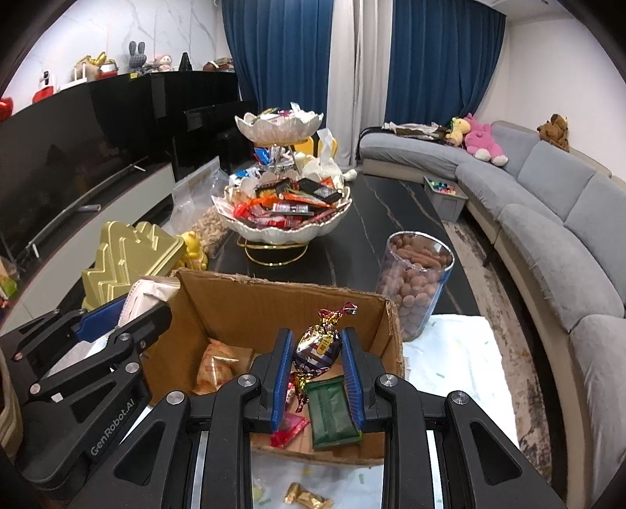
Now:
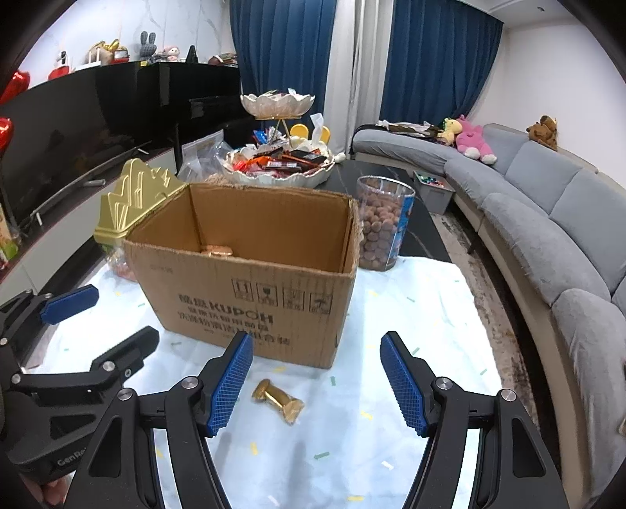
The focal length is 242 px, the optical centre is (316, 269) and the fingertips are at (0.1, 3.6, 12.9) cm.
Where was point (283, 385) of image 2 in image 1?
[312, 487]
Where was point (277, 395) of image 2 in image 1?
[308, 498]
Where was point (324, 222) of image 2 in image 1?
[354, 319]
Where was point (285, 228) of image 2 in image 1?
[304, 324]
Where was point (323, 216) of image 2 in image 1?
[353, 315]
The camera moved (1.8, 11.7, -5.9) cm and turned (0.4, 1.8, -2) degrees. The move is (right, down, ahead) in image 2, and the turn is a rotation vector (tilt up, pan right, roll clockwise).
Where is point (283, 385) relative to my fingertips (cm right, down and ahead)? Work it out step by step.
Match in image 1: (312, 487)
Lens distortion: too large to triangulate
Depth by eye ~ 24.7 cm
Right of the camera ~ -3.8 cm
Down from the camera ~ 13.0 cm
Offset = (right, down, depth) - fingertips = (-3.8, 13.0, 24.7) - (0.1, 3.6, 12.9) = (-3.9, 9.4, 11.8) cm
Between the fingers? no
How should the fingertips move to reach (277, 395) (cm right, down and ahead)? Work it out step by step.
Match in image 1: (308, 498)
Lens distortion: too large to triangulate
Depth by eye ~ 22.7 cm
Right of the camera ~ -4.1 cm
Down from the camera ~ 13.3 cm
Offset = (right, down, depth) - fingertips = (-4.1, 13.3, 22.7) - (0.1, 3.6, 12.9) = (-4.2, 9.7, 9.8) cm
Between the fingers? no
